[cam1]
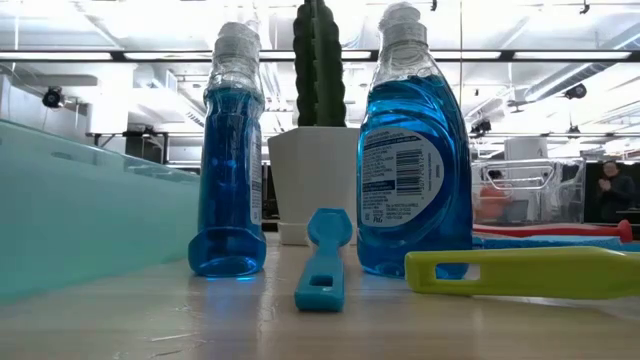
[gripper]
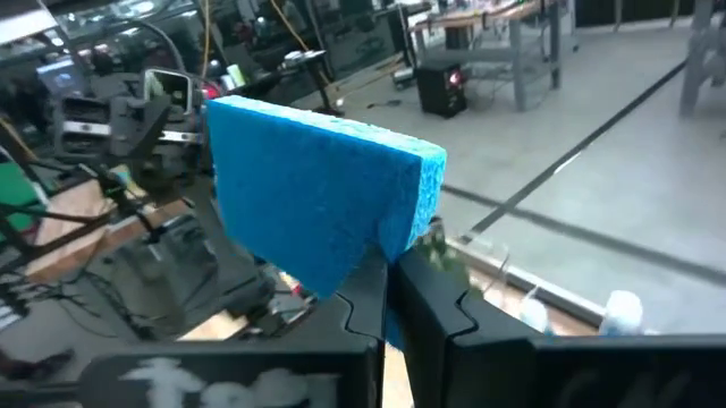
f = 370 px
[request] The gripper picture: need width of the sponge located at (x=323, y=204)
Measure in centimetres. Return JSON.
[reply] {"answer_cm": 5.6}
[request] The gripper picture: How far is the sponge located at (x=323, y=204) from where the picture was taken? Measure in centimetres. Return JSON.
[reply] {"answer_cm": 11.2}
